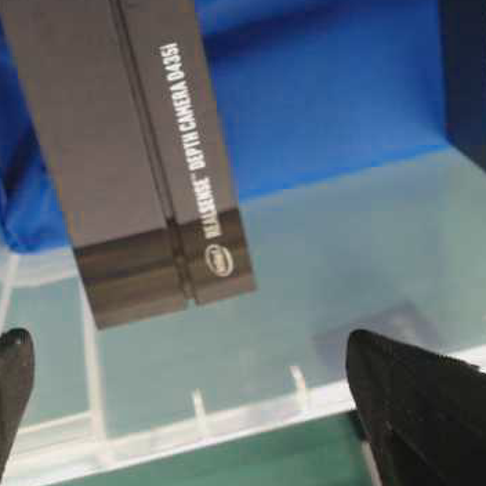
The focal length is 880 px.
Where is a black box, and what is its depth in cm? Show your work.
Position in the image: (109, 60)
Edges: (48, 161), (217, 115)
Size in pixels = sqrt((217 - 48)^2 + (161 - 115)^2) = 175 px
Physical size: about 5.2 cm
Distance = focal length * physical size / size in pixels = 880 * 5.2 / 175 = 26.1 cm
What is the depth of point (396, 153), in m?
0.37
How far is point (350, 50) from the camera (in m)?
0.35
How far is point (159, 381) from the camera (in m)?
0.28
